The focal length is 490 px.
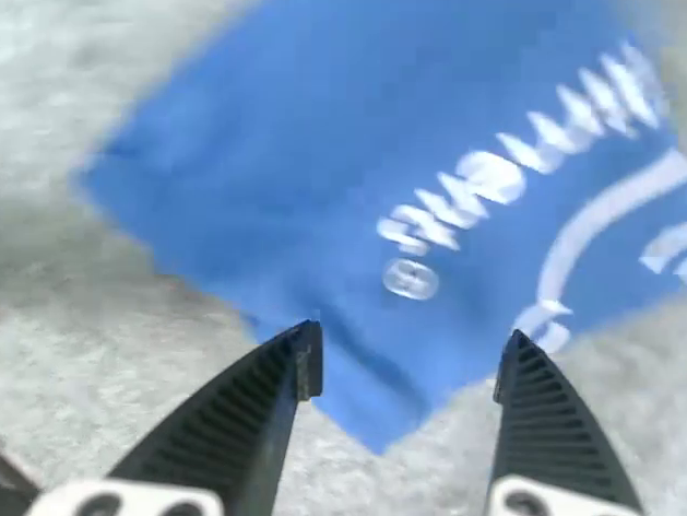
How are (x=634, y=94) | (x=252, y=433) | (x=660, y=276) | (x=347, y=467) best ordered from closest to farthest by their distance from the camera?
(x=252, y=433), (x=634, y=94), (x=660, y=276), (x=347, y=467)

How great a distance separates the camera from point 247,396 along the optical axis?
101 millimetres

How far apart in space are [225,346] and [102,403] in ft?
0.215

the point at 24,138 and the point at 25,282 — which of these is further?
the point at 25,282

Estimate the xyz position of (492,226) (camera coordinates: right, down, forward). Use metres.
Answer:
(0.057, -0.012, 0.187)

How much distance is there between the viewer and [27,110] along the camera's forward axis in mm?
172

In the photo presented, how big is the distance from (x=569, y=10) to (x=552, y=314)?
11.3 centimetres

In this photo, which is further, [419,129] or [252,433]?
[419,129]

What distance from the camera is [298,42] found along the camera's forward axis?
0.532 ft

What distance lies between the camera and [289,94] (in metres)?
0.169

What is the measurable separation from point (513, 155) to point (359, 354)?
3.99 inches

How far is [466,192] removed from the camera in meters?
0.181

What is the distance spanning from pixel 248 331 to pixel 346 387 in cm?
5.0

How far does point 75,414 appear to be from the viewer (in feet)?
0.743

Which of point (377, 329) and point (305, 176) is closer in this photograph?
point (305, 176)

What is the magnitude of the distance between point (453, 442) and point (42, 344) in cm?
18.6

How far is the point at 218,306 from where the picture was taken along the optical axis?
203 mm

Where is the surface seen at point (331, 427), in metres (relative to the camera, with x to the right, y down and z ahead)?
(-0.005, 0.078, 0.227)

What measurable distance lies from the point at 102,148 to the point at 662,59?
0.195 metres

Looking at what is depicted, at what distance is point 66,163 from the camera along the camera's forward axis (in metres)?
0.180

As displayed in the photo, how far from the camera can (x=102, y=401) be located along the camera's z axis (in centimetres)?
22.3

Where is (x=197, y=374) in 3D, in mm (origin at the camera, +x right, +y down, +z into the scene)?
(-64, 51, 217)

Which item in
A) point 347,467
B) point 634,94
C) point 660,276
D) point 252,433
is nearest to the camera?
point 252,433
